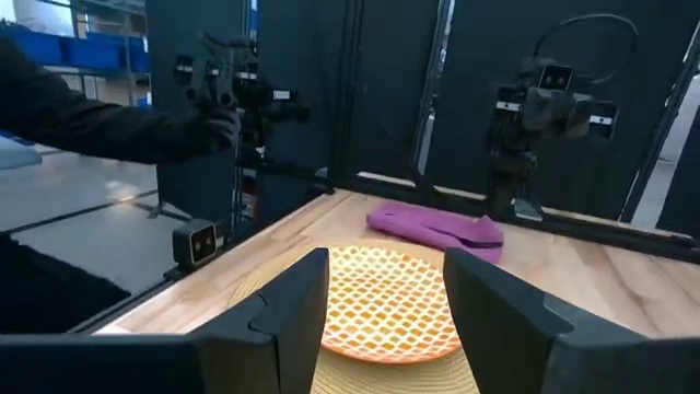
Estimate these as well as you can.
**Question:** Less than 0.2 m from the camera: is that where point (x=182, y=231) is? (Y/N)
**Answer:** N

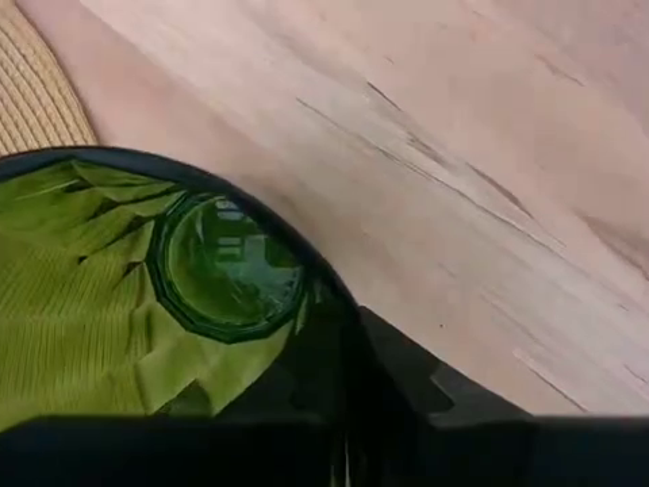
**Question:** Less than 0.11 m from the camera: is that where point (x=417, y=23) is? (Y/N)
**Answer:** N

